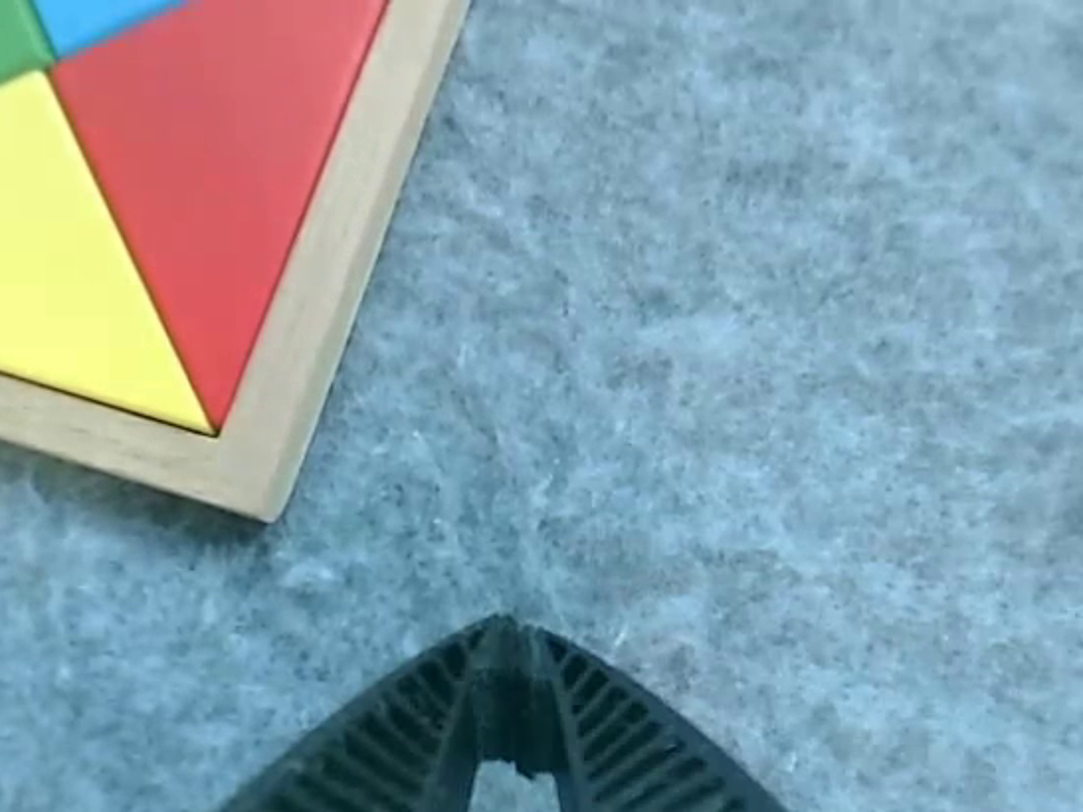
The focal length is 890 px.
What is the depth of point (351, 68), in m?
0.142
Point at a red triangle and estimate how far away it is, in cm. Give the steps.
Location: (206, 109)
Opposite edges: (74, 125), (301, 213)
Apparent size = sqrt((301 - 74)**2 + (213 - 125)**2) = 243 px
Physical size ~ 3.9 cm
Depth = focal length * physical size / apparent size = 890 * 3.9 / 243 = 14.3 cm
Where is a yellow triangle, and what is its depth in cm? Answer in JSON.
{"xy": [30, 286], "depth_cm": 13.6}
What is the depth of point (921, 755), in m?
0.132
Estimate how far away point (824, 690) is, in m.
0.134
